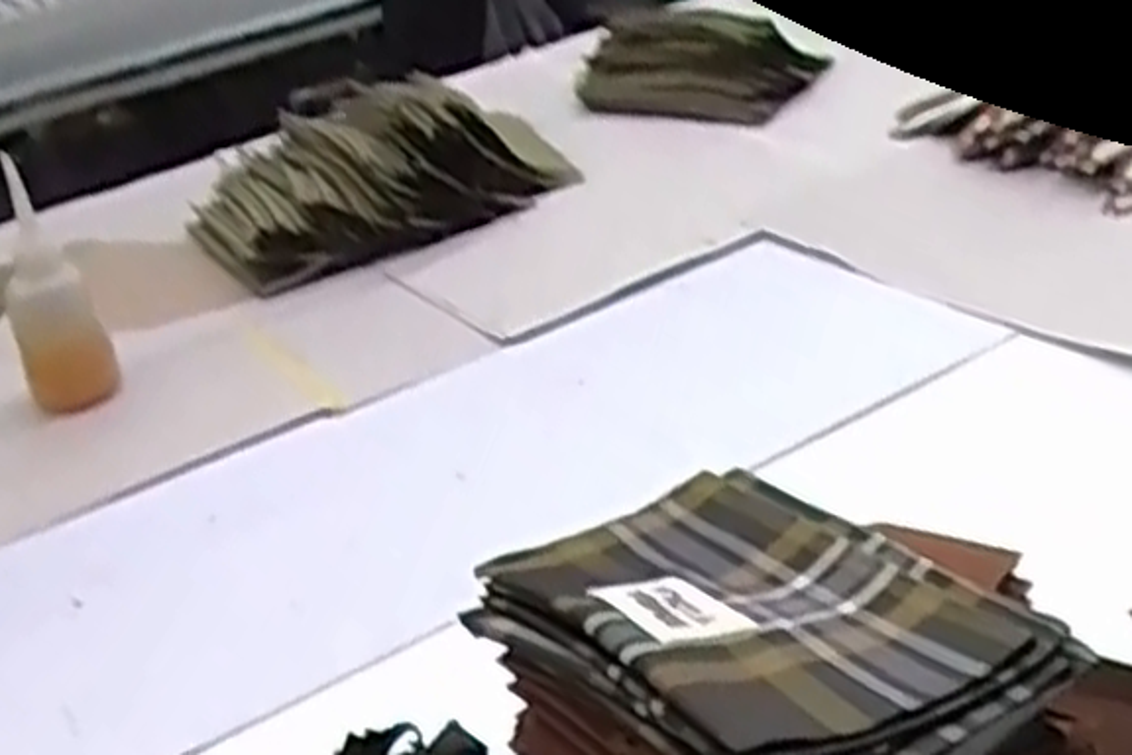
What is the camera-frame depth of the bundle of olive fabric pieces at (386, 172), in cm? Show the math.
Edge pixels: (188, 234), (527, 123)
Real span parallel to the image plane ≈ 31.3 cm
Span in the image = √((527 - 188)² + (234 - 123)²) = 357 px
Focal length ≈ 1350 px
Depth = focal length · real span / span in the image = 1350 · 31.3 / 357 = 118.4 cm
